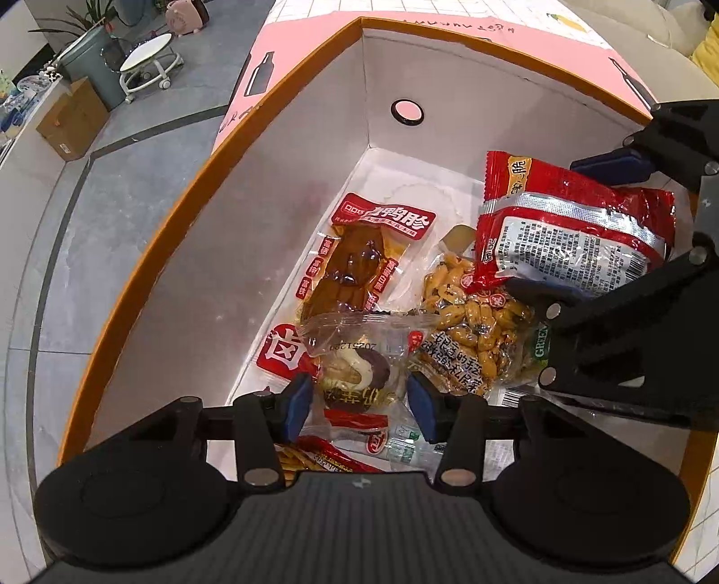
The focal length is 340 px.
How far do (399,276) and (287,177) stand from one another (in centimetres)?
9.0

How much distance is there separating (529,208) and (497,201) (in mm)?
20

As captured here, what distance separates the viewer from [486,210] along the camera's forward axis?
0.17 meters

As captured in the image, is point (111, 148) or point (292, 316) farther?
point (111, 148)

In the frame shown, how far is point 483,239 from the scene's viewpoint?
0.531 feet

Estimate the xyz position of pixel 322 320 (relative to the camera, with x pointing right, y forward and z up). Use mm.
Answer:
(-17, 145, -8)

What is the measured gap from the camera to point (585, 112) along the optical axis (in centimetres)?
13.3

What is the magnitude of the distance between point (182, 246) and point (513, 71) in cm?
18.3

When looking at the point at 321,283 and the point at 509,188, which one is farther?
the point at 321,283

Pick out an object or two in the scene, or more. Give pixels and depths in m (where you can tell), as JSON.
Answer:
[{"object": "box", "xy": [288, 189], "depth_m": 0.165}, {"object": "duck pack", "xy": [360, 261], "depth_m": 0.197}, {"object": "peanuts", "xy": [468, 336], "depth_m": 0.165}, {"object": "clear bun pack", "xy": [360, 360]}]

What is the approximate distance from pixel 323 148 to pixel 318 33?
0.30 meters

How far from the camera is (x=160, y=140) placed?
85.3cm

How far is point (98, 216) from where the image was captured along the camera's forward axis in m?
0.77

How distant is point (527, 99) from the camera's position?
14.9 cm

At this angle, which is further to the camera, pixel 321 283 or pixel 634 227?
pixel 321 283

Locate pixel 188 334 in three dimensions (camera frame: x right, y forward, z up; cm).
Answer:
(-7.3, 12.8, -1.4)

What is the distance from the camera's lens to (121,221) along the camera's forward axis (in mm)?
752

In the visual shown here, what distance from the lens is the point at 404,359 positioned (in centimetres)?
14.0
